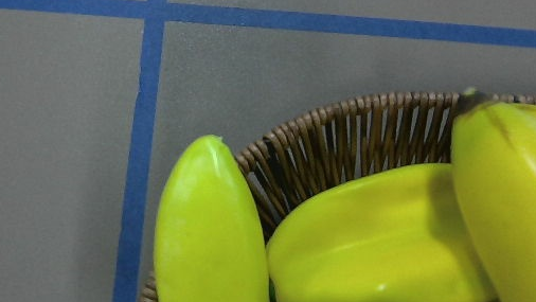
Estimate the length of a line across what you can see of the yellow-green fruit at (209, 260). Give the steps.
Actual size: about 3.5 cm
Opposite edges: (155, 266), (265, 255)
Apparent size = sqrt((265 - 155)^2 + (266 - 255)^2) = 111 px
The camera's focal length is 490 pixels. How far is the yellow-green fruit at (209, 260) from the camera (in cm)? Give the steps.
Depth = focal length * actual size / apparent size = 490 * 3.5 / 111 = 15.5 cm
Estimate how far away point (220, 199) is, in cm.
15.4
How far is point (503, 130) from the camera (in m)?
0.138
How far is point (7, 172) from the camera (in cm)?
22.5
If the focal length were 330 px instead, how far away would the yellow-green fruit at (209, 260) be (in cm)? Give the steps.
Depth = focal length * actual size / apparent size = 330 * 3.5 / 111 = 10.4 cm
